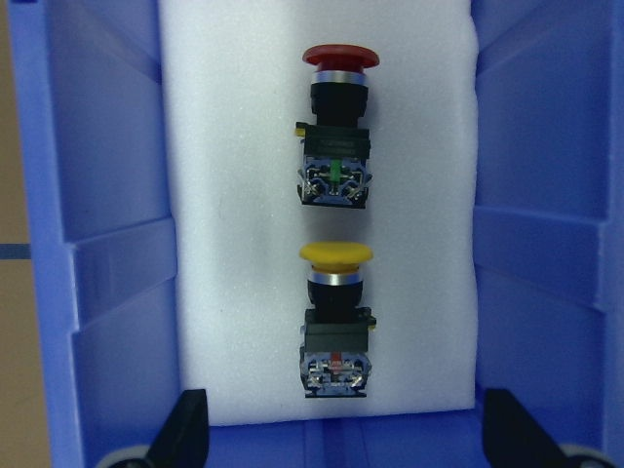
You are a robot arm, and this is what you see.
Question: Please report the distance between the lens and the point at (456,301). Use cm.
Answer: I'd estimate 25.8 cm.

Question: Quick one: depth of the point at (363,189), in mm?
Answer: It's about 226 mm away.

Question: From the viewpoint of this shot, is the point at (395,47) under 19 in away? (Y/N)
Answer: Y

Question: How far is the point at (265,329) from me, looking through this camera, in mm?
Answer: Depth: 260 mm.

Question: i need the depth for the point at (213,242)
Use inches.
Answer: Approximately 10.0 in.

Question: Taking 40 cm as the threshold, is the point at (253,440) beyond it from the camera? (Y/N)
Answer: N

